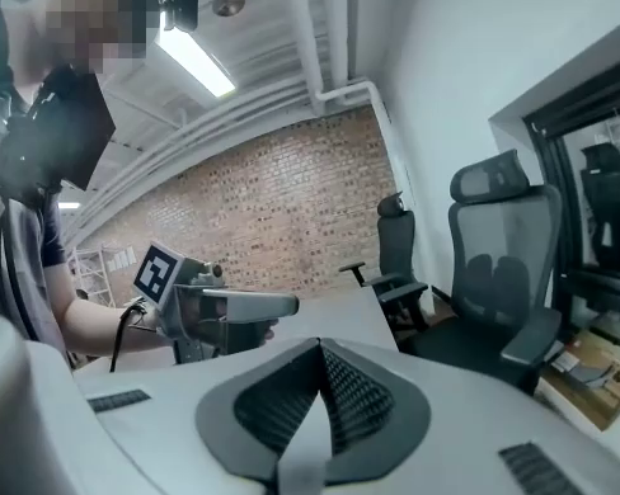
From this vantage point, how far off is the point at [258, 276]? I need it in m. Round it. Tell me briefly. 2.2 m, roughly.
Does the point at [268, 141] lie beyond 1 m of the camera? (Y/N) Y
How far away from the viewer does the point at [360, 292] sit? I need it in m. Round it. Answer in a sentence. It's roughly 0.7 m from the lens.
